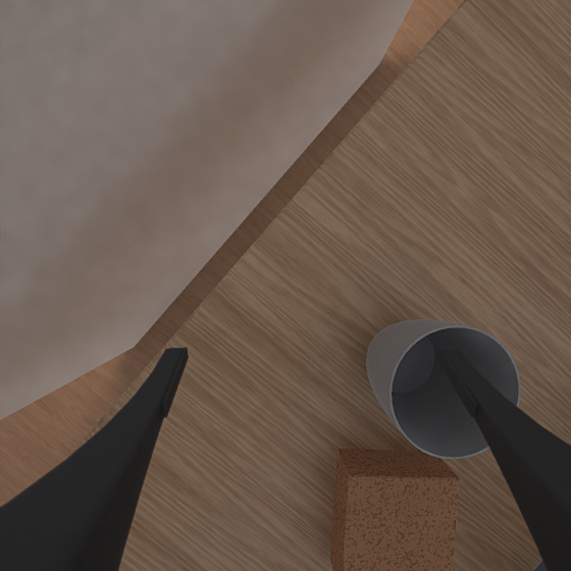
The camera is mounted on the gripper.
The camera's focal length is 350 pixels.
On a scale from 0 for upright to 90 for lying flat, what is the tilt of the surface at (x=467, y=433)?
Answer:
Roughly 2°.
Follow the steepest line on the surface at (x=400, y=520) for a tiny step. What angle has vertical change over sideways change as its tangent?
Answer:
Roughly 0°.
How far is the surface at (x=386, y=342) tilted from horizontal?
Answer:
Roughly 86°.
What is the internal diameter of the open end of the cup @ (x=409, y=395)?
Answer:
Roughly 6.5 centimetres.
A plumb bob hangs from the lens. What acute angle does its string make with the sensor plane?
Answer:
Roughly 86°.
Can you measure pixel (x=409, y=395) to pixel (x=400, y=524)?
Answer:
Roughly 7.8 centimetres.
